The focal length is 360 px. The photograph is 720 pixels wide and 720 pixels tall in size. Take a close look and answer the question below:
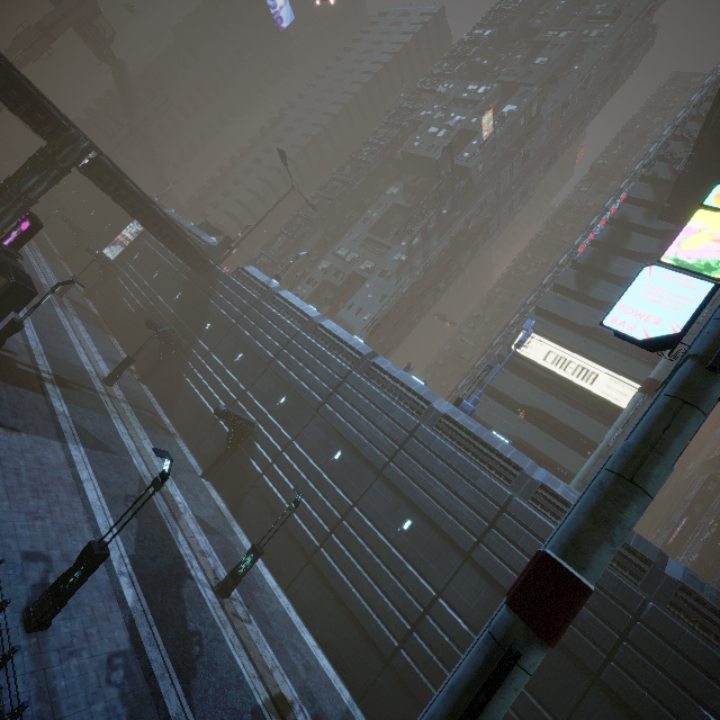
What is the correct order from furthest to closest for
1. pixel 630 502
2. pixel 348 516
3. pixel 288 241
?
pixel 288 241
pixel 348 516
pixel 630 502

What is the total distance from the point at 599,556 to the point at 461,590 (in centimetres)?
1361

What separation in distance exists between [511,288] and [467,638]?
61.3m

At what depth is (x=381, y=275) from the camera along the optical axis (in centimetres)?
4622

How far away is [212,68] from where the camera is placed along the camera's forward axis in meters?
76.4

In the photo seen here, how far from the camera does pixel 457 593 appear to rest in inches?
667

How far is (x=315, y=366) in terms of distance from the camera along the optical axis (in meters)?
25.5

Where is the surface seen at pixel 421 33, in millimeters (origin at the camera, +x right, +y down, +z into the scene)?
(12092, -64455, 71000)

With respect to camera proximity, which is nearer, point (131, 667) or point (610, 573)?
point (131, 667)

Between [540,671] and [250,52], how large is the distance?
356 feet

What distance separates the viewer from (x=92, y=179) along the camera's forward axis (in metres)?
26.2

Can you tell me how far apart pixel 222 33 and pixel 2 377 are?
8986 cm

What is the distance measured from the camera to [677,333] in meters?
7.41

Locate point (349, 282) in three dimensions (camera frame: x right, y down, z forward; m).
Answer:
(-1.46, -10.52, 49.12)

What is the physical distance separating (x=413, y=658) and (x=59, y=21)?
8200 cm

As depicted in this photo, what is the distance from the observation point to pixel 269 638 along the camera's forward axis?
1584cm

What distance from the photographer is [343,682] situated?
669 inches

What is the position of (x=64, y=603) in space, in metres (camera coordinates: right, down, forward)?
(-8.03, 6.62, 9.79)

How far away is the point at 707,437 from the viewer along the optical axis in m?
59.0

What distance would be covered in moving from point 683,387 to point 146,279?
4420 centimetres

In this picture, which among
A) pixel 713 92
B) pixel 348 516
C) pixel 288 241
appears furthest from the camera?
pixel 288 241

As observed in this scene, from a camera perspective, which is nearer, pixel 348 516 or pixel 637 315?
pixel 637 315

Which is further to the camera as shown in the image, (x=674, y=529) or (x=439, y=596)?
(x=674, y=529)
